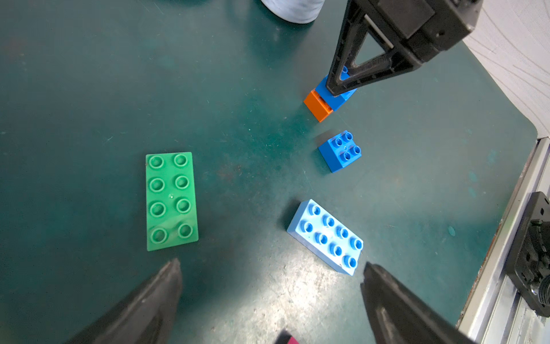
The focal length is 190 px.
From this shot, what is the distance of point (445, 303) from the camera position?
0.208m

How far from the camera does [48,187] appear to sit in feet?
0.426

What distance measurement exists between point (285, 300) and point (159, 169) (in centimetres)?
13.7

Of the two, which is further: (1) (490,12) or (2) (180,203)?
(1) (490,12)

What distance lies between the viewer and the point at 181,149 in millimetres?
165

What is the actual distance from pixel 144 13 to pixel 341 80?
206mm

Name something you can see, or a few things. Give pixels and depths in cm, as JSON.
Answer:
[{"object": "green brick", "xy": [171, 200], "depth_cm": 13.9}, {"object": "light blue brick", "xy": [325, 235], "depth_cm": 16.3}]

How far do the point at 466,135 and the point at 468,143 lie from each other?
0.58 inches

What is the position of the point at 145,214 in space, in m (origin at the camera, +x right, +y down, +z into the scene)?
(-0.094, 0.033, 0.142)

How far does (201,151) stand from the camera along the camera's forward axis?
6.71 inches

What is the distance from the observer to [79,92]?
0.501ft

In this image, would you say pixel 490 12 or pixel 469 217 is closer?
pixel 469 217

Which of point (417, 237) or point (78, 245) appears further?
point (417, 237)

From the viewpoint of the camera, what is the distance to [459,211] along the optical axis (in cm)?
25.9

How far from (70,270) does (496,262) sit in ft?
1.448

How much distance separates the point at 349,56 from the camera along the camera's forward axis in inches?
6.99

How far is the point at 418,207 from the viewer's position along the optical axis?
23.7 cm

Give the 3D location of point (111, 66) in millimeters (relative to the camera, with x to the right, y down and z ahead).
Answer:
(-140, -82, 167)
